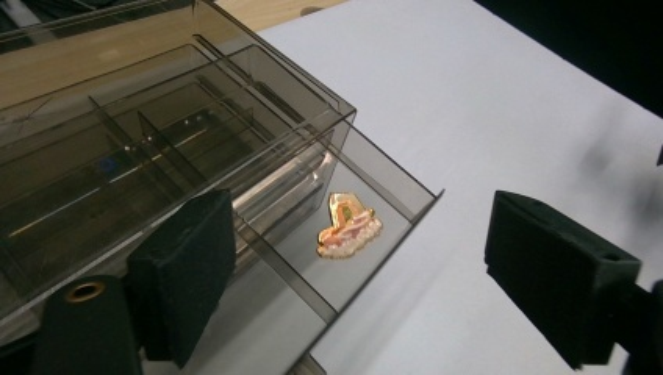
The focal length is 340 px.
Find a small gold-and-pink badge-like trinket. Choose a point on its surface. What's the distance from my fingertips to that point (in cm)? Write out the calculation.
Where the fingertips would meet: at (360, 210), depth ≈ 11.4 cm
Small gold-and-pink badge-like trinket: at (344, 238), depth ≈ 16.3 cm
Forward = object depth - fingertip depth = 16.3 - 11.4 = 4.9 cm
Right of the fingertips ≈ -0.3 cm
Down from the fingertips ≈ 1.7 cm
Distance = sqrt(forward^2 + right^2 + down^2) = sqrt(4.9^2 + (-0.3)^2 + 1.7^2) = 5.2 cm
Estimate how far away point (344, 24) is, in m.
0.411
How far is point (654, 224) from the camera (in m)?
0.340
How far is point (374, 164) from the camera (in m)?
0.179
